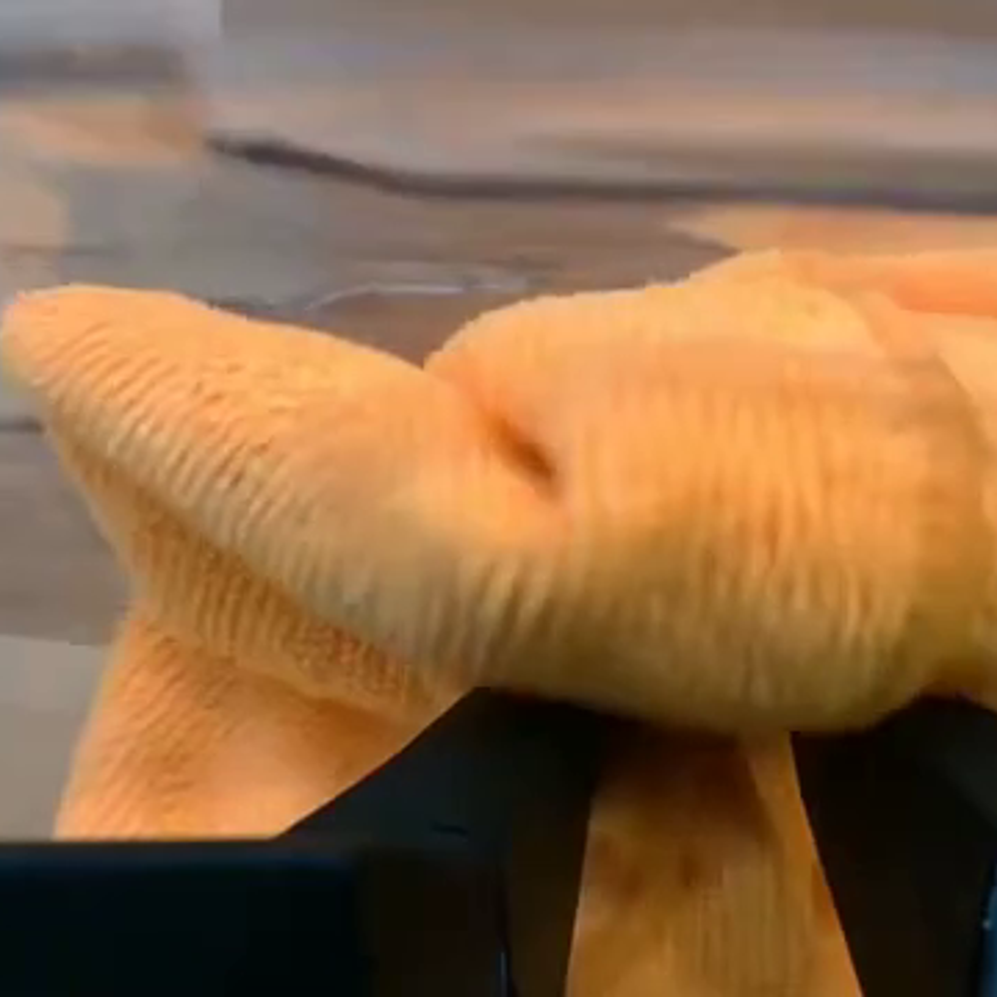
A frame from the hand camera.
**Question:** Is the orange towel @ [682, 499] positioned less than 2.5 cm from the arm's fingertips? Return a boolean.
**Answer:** False

